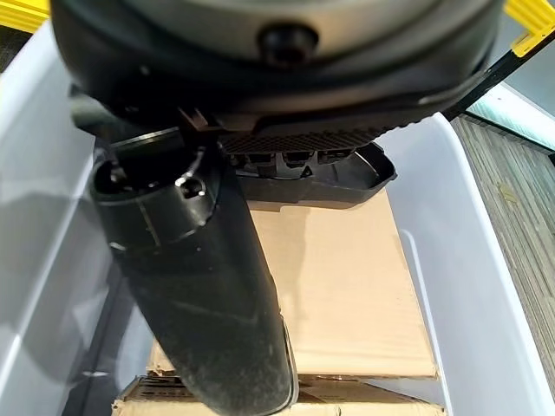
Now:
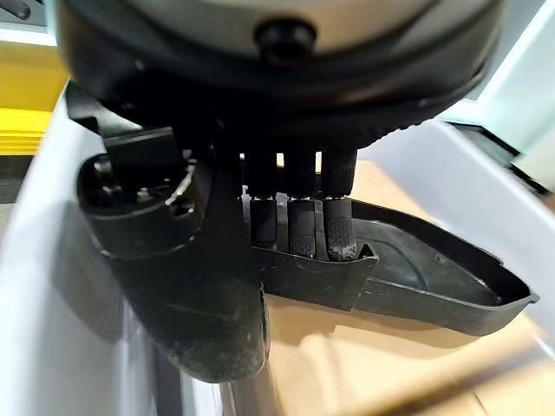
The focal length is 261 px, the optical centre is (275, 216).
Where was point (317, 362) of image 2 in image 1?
hidden
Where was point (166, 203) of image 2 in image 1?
on the gripper
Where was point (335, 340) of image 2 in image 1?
hidden
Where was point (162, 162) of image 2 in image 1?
on the gripper
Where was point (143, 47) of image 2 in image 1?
on the gripper
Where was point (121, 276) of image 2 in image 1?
on the gripper
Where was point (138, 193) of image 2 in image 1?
on the gripper
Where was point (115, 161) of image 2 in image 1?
on the gripper
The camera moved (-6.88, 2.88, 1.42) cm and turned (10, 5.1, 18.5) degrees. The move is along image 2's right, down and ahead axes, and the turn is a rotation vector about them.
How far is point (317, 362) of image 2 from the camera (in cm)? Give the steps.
Same point in image 1: hidden, so can't triangulate
Depth by eye ≈ 17.5 cm
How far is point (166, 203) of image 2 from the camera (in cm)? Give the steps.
Same point in image 1: it moves with the camera, so can't triangulate
Depth by eye ≈ 5.2 cm
